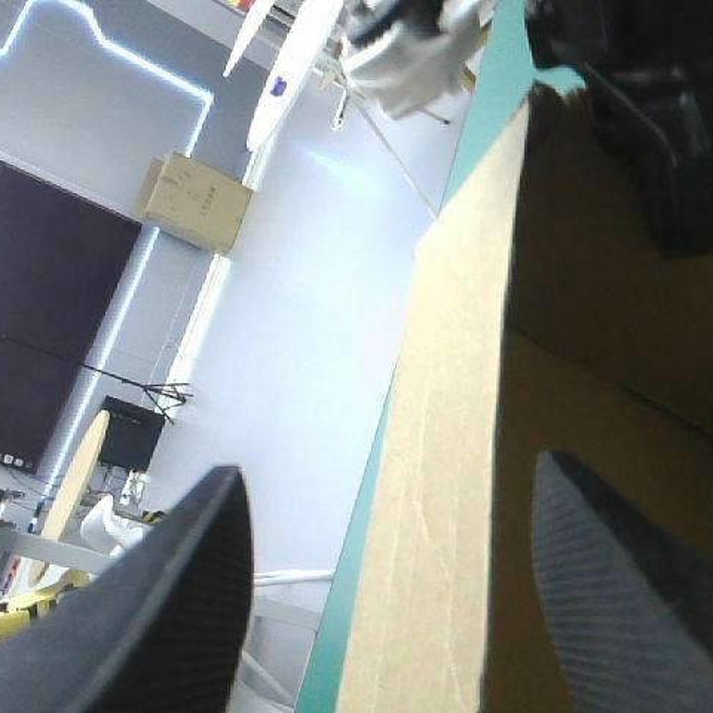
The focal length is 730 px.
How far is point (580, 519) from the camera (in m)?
0.095
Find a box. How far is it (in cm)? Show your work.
Position in the image: (195, 201)
Edges: (144, 179), (240, 222)
Apparent size = sqrt((240 - 144)^2 + (222 - 179)^2) = 105 px
Real size: about 85.4 cm
Distance = focal length * real size / apparent size = 730 * 85.4 / 105 = 593.7 cm
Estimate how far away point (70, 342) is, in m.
5.736
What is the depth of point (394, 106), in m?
0.208
